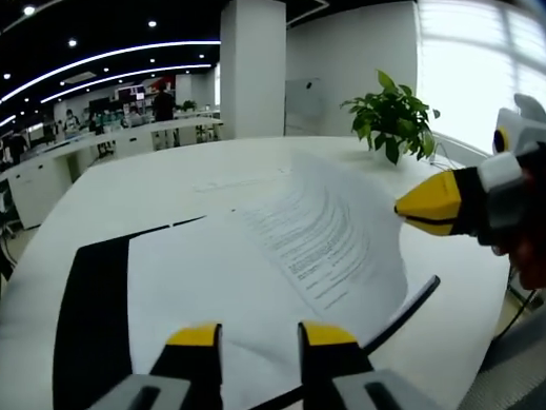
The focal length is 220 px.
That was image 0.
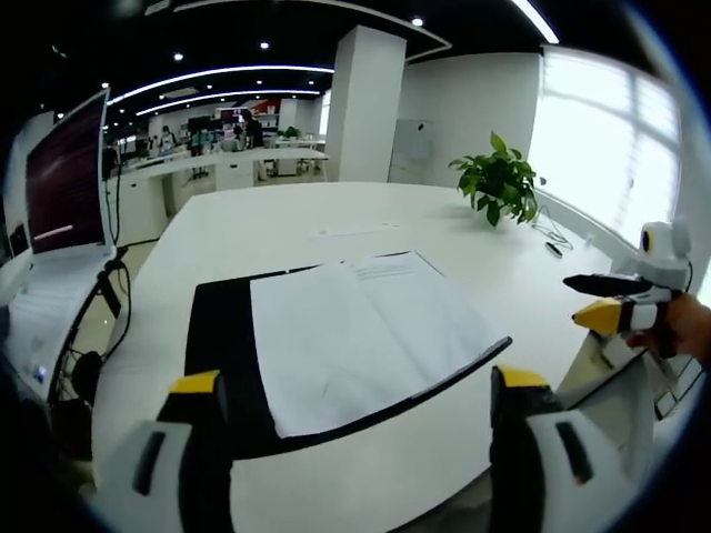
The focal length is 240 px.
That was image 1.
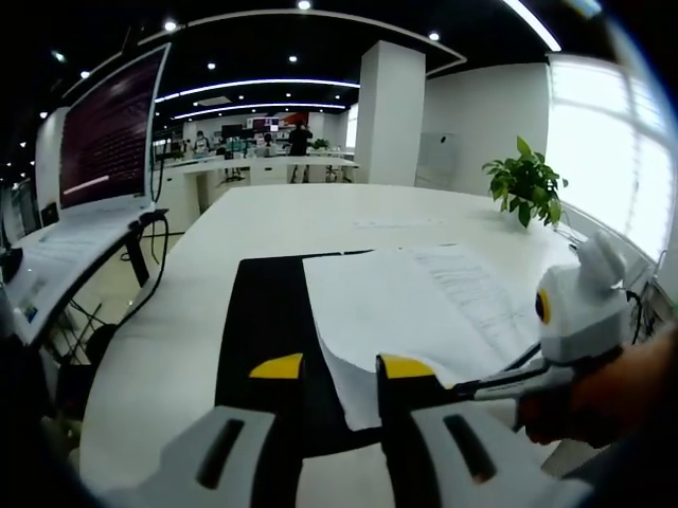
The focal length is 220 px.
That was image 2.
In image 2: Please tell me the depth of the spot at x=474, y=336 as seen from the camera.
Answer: Around 0.223 m
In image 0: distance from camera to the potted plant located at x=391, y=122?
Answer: Around 0.693 m
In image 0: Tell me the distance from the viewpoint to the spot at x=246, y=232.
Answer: Around 0.325 m
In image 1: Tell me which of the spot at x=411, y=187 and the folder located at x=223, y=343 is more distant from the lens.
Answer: The spot at x=411, y=187
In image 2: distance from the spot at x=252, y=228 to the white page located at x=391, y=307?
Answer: Around 0.383 m
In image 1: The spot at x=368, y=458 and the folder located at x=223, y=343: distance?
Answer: Around 0.238 m
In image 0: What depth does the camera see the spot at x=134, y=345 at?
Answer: Around 0.150 m
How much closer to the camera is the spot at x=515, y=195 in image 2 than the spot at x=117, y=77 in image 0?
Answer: 3.745 m
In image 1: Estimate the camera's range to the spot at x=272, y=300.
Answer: Around 0.365 m
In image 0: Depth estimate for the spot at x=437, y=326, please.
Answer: Around 0.175 m
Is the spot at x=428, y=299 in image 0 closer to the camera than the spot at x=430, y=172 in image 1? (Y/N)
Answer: Y
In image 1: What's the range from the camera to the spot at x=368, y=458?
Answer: Around 0.179 m
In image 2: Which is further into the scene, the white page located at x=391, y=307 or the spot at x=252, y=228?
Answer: The spot at x=252, y=228
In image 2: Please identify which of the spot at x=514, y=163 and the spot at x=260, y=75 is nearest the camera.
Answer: The spot at x=514, y=163
